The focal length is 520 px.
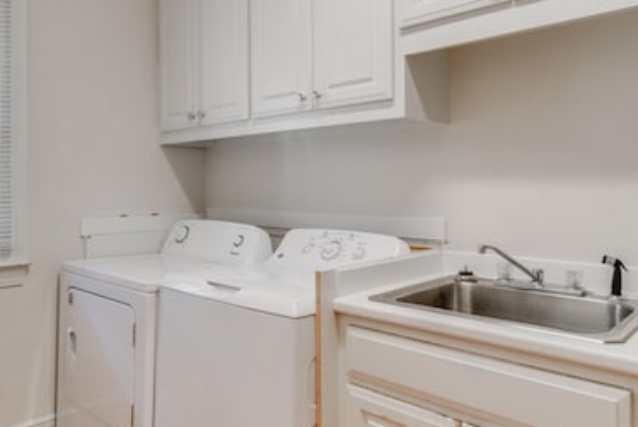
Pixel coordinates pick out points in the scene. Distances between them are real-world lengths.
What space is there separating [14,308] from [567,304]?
7.16ft

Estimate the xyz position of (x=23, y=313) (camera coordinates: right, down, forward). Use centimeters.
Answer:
(-131, 44, 228)

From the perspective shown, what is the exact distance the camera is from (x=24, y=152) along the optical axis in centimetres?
221

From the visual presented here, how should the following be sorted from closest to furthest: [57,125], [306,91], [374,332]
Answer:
[374,332] < [306,91] < [57,125]

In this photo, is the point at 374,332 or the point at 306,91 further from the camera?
the point at 306,91

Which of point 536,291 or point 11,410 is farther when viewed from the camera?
point 11,410

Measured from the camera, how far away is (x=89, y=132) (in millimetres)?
2456

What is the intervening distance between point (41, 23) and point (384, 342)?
80.7 inches

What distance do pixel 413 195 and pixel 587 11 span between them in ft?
3.00

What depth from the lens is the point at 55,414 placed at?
240 cm

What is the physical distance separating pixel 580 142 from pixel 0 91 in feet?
7.48

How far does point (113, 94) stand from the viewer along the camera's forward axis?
2.53m

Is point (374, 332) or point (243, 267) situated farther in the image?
point (243, 267)

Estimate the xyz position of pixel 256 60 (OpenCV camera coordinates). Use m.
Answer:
(-0.27, -0.65, 2.16)

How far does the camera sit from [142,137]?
8.73 ft

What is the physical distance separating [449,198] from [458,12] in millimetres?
692

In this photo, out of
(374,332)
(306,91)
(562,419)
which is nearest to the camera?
(562,419)

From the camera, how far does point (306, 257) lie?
2.13 metres

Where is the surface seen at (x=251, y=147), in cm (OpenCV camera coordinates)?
(-36, -35, 270)

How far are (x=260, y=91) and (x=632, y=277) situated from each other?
1481 mm

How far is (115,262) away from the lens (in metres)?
2.39

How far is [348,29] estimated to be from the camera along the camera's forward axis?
1.82 meters

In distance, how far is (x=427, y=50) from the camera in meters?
1.63
